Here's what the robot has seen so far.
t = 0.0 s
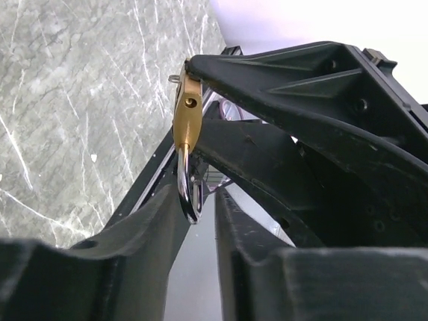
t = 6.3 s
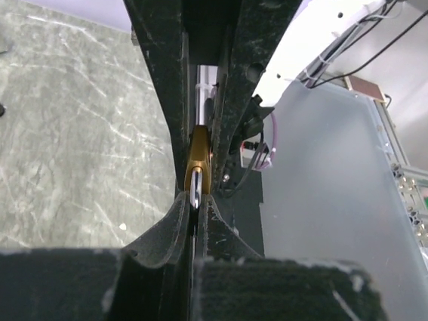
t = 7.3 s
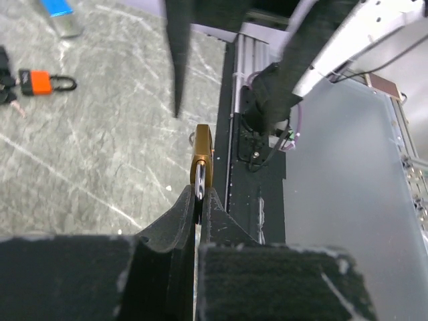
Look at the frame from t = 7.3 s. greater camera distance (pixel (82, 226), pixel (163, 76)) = pixel (163, 76)
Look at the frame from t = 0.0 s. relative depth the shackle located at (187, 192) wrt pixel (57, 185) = -0.17 metres
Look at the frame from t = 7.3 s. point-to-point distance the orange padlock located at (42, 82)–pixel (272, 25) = 0.41 metres
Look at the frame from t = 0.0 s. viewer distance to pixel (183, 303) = 0.51 metres
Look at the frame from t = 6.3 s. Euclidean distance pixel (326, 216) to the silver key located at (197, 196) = 0.50 metres
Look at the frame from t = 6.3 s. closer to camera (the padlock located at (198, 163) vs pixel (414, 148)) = the padlock located at (198, 163)
